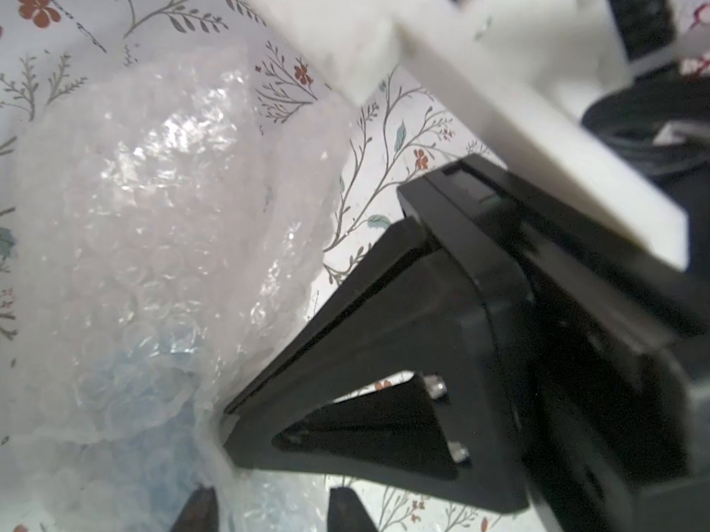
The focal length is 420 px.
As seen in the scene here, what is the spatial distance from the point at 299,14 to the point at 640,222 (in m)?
0.064

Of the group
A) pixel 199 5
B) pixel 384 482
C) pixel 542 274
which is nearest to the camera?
pixel 542 274

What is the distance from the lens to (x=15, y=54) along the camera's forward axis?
144mm

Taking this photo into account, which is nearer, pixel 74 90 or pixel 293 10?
pixel 293 10

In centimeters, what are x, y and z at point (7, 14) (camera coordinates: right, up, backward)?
(-13.8, 9.5, -14.6)

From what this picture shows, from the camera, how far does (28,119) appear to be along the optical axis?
0.464 feet

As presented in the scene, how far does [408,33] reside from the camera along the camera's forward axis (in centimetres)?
6.6

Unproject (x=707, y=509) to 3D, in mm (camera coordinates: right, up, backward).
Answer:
(52, -34, -72)

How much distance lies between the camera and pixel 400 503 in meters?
0.214

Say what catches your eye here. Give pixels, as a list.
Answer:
- light blue vase (134, 381)

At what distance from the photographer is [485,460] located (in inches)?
3.74

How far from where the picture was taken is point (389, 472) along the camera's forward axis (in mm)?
104

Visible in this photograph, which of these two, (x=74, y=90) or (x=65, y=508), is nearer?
(x=65, y=508)

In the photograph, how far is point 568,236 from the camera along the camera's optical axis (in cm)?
8.8

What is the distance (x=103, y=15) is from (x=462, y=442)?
21.1 centimetres

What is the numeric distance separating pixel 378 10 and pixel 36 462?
0.148 metres

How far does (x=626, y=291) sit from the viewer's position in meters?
0.078

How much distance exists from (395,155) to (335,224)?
7.8cm
